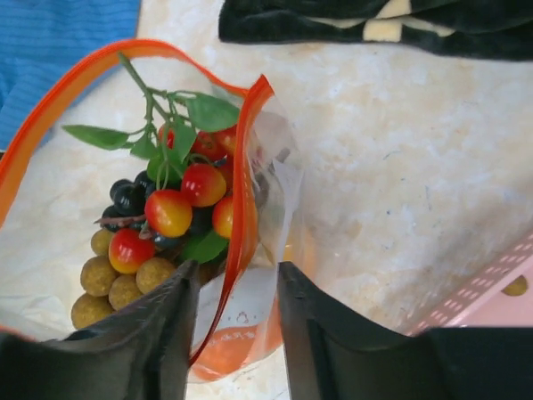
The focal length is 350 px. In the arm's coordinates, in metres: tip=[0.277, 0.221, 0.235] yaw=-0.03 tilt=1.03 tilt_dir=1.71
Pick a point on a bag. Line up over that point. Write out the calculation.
Bag: pixel (30, 229)
Where the gripper would land: (299, 263)
Offset right in the picture ≈ -0.348 m
Offset up in the picture ≈ 0.043 m
Picture right, in the arm's axes = (cos(yaw), sin(yaw)) = (cos(-0.03), sin(-0.03)) = (1.000, -0.030)
Picture up, in the arm's axes = (-sin(yaw), cos(yaw)) = (0.030, 1.000)
Move = offset right · picture right + offset up · picture up = -0.348 · (1.000, -0.030) + 0.043 · (0.030, 1.000) = (-0.347, 0.053) m
New position = tip + move = (0.277, 0.221) + (-0.347, 0.053) = (-0.070, 0.274) m
Distance to move = √((-0.347)² + 0.053²) = 0.351 m
Lined up before moving (within 0.02 m)? 0.351 ≥ 0.02, so no
